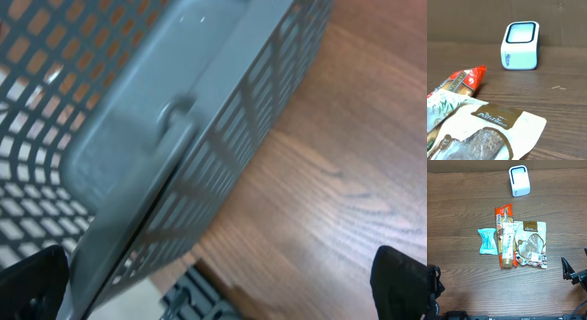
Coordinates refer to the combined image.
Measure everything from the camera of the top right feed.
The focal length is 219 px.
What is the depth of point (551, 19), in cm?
62.9
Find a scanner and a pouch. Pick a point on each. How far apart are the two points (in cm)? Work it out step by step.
Scanner: at (521, 46), depth ≈ 52.6 cm
Pouch: at (477, 140), depth ≈ 30.9 cm
Offset in the image plane ≈ 15.8 cm
Depth offset = 52.6 - 30.9 = 21.7 cm
Total distance = sqrt(offset in the image plane^2 + depth offset^2) = sqrt(15.8^2 + 21.7^2) = 26.8 cm
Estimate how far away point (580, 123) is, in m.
0.353
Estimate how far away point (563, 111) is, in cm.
38.2
